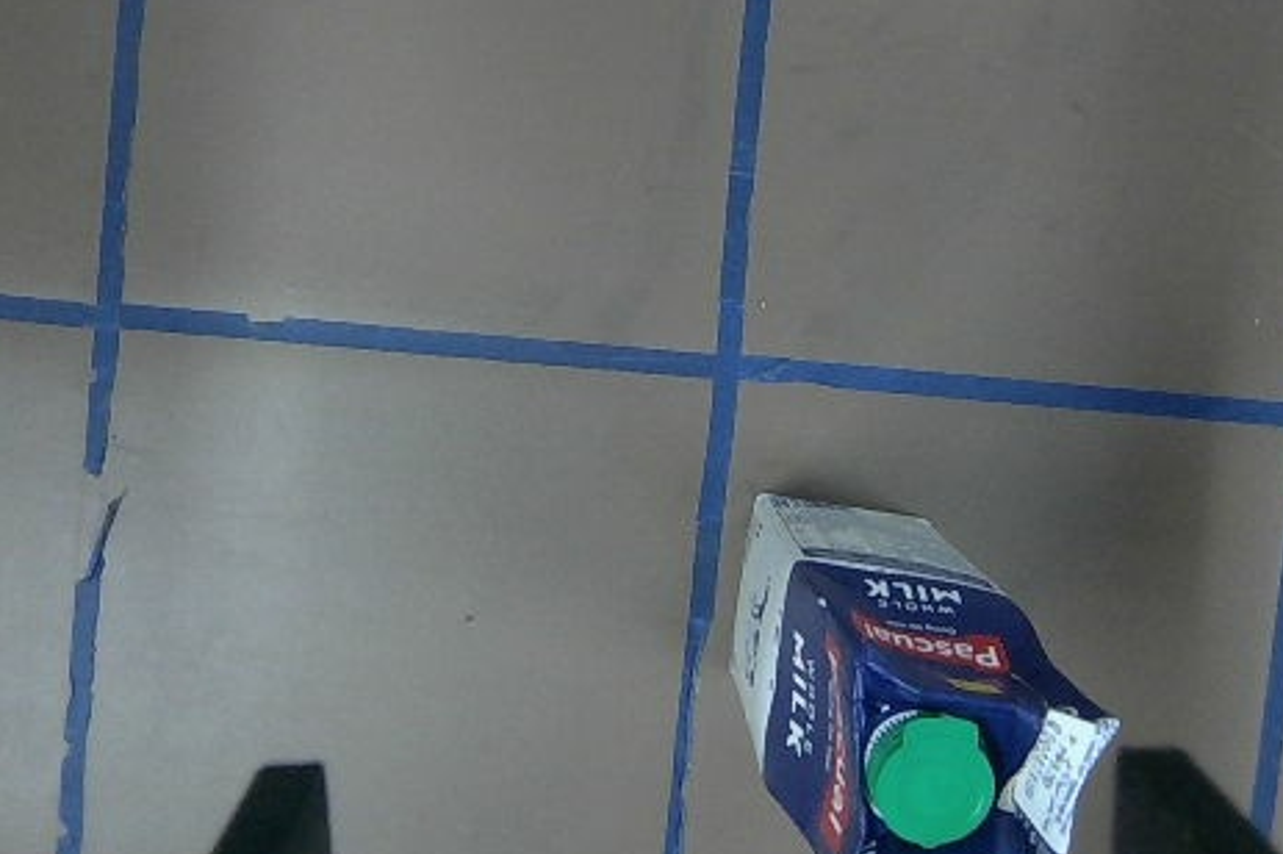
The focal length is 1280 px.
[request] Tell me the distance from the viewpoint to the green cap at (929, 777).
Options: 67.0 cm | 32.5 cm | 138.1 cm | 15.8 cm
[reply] 32.5 cm
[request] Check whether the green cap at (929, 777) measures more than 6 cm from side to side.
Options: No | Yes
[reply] No
